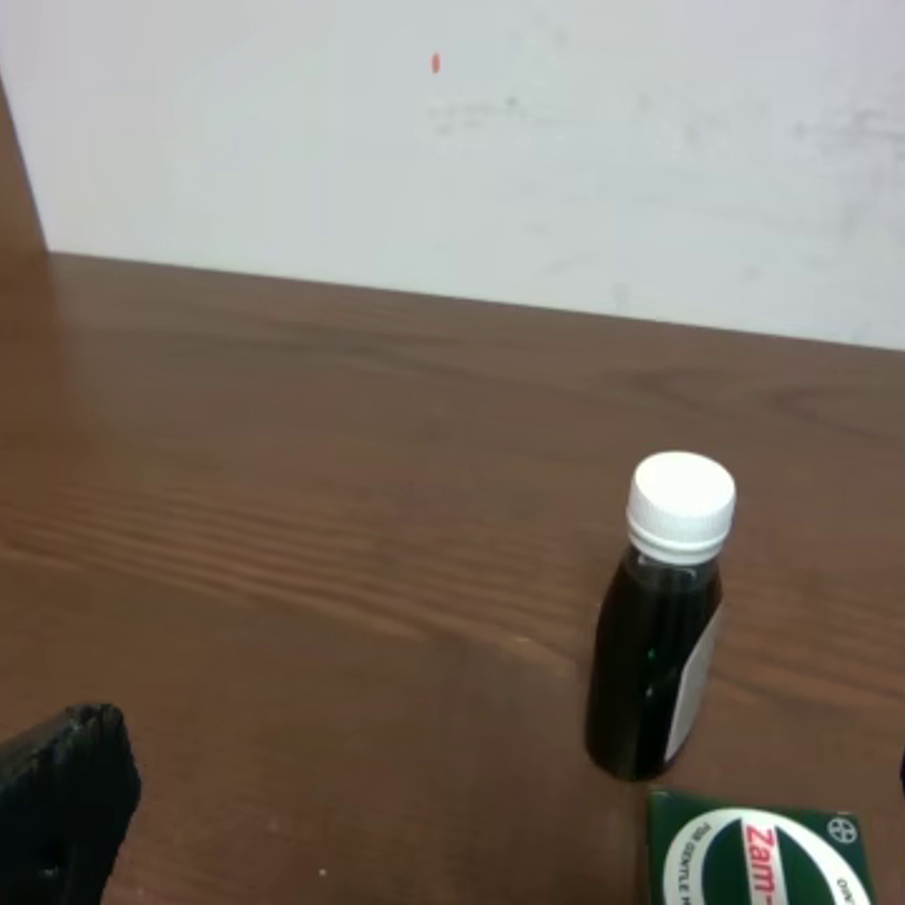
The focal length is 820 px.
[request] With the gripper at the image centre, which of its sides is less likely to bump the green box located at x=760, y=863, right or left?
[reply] left
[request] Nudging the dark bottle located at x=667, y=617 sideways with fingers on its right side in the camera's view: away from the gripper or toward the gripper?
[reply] toward the gripper
